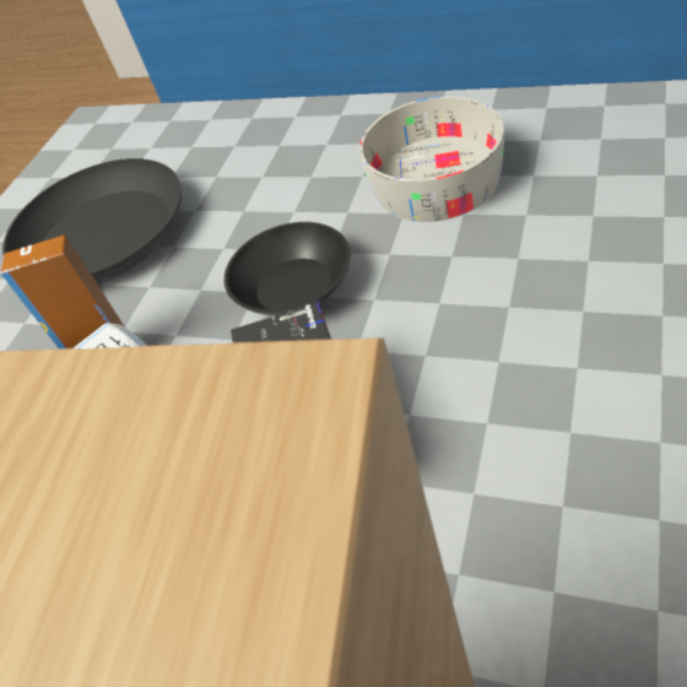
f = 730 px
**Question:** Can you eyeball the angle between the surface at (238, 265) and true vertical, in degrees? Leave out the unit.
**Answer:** 34

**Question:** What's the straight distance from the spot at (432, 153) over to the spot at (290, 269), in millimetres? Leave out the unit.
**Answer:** 149

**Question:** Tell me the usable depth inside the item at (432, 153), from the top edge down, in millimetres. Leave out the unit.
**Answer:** 32

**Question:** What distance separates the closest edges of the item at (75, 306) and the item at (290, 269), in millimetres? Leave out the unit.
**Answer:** 73

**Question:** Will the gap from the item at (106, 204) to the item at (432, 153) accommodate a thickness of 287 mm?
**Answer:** No

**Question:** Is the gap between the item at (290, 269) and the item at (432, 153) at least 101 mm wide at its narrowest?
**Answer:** No

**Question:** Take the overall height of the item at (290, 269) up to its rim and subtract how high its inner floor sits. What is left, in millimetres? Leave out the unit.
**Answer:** 19

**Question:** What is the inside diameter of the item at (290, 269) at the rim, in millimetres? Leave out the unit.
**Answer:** 82

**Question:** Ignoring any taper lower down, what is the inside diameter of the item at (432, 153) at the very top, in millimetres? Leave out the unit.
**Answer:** 98

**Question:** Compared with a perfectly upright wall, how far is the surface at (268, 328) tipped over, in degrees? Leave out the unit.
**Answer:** 90

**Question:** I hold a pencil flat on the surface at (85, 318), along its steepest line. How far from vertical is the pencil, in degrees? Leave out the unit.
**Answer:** 0

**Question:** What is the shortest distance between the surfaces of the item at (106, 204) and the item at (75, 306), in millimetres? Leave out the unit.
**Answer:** 59

